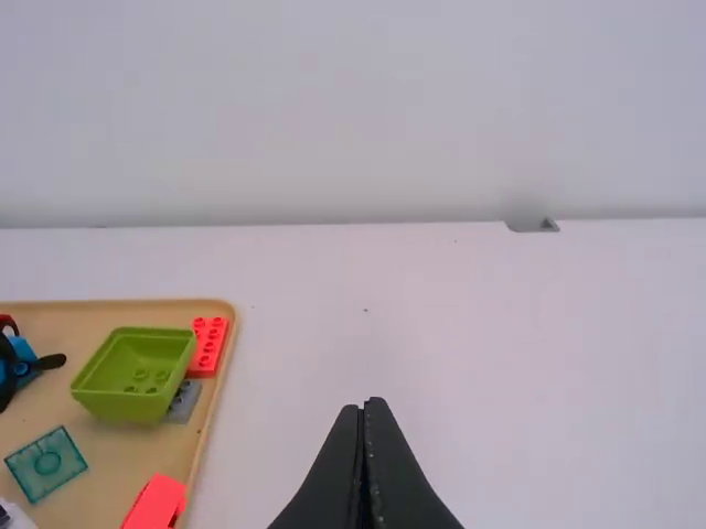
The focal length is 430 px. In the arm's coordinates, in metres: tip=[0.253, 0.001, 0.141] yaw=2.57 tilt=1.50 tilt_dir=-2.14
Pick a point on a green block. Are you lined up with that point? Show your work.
Green block: pixel (128, 382)
Spot straight below the gripper: below the picture
Gap right in the picture ≈ -0.161 m
Gap up in the picture ≈ 0.149 m
Picture right, in the arm's axes = (cos(yaw), sin(yaw)) = (cos(2.57), sin(2.57)) = (-0.841, 0.541)
Picture up, in the arm's axes = (-sin(yaw), cos(yaw)) = (-0.541, -0.841)
Move = gap right × picture right + gap up × picture up = -0.161 × (-0.841, 0.541) + 0.149 × (-0.541, -0.841) = (0.055, -0.212) m
Goal = tip + move = (0.253, 0.001) + (0.055, -0.212) = (0.308, -0.211) m
Length of the move = √(0.055² + (-0.212)²) = 0.219 m
Lined up (within 0.02 m)? 0.219 ≥ 0.02, so no
